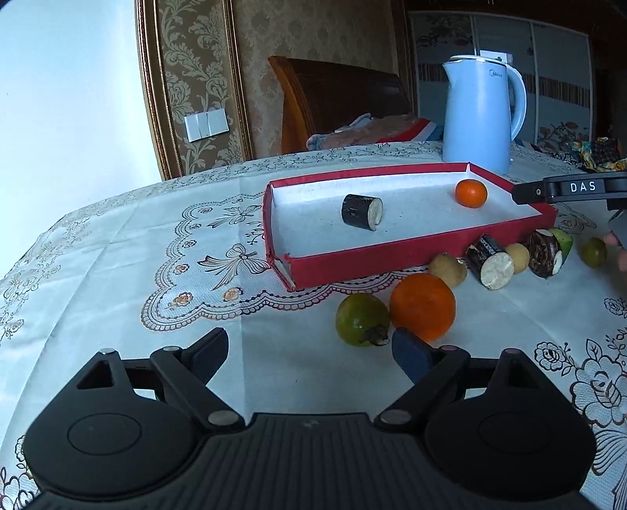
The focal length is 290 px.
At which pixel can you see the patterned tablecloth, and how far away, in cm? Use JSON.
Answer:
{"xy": [118, 255], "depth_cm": 31.6}

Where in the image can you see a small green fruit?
(594,252)

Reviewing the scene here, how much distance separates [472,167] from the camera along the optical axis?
1.267 ft

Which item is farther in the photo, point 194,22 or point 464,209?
point 194,22

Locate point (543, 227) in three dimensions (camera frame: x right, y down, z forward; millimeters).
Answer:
(253, -36, 242)

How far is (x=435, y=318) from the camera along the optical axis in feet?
0.496

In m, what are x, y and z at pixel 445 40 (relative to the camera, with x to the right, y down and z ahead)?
(1.372, -2.235, 2.098)

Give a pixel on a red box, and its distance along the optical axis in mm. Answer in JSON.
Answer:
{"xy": [392, 257], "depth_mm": 222}

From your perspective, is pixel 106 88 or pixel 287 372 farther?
pixel 106 88

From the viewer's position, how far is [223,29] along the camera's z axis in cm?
80.3

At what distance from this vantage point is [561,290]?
182 mm

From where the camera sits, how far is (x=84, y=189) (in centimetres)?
68.9

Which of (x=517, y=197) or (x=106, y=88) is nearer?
(x=517, y=197)

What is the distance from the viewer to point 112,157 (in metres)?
0.721

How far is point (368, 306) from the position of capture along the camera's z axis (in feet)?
0.541

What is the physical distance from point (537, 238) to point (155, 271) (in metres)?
0.368

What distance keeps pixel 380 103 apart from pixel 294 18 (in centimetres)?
88.3

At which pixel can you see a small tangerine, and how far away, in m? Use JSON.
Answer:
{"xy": [471, 192], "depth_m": 0.316}

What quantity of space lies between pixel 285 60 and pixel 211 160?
593 mm

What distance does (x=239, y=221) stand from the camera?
1.156 feet

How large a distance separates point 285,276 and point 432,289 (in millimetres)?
106
